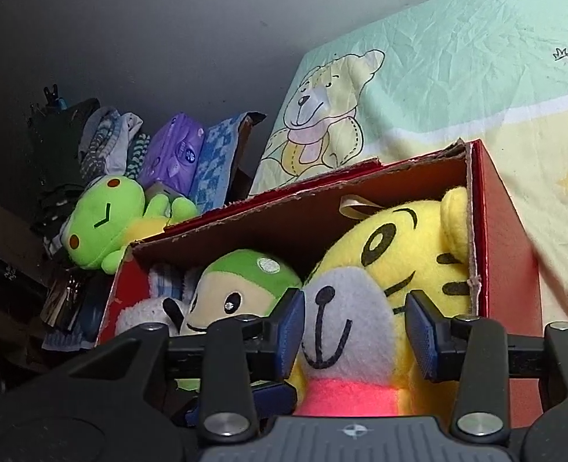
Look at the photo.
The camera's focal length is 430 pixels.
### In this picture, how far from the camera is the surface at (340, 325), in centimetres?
Around 18 cm.

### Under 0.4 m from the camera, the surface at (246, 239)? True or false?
True.

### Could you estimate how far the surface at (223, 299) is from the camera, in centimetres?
Around 26 cm.

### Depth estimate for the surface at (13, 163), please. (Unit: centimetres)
Around 133 cm.

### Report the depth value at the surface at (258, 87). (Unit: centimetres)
Around 75 cm.

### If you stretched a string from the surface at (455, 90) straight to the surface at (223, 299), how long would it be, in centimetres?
Around 30 cm.

